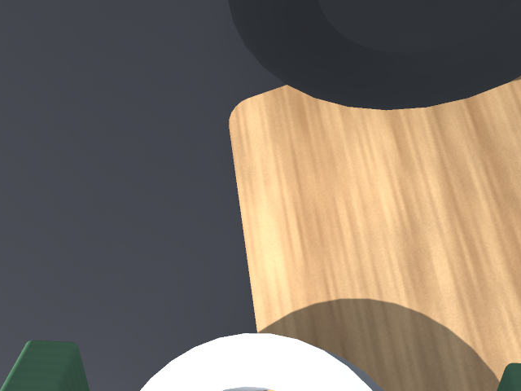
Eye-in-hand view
Q: Depth of the surface at (320, 295) from the viewer?
A) 8.4 inches B) 15.6 inches
A: A
Q: By how much, and which way, is the surface at (105, 39) off to the side of the gripper?
A) 4.4 inches left B) 4.4 inches right
A: A
Q: How far forward is the surface at (105, 39), measured from the fingertips along where the gripper points?
A) 8.9 inches B) 16.0 inches
A: A
